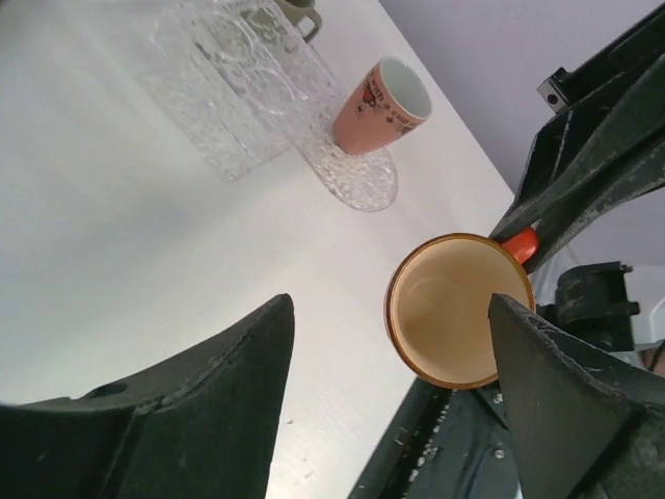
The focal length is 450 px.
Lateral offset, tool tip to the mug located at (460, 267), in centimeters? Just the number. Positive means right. +2.9
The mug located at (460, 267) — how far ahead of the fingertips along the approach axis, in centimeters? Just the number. 3.6
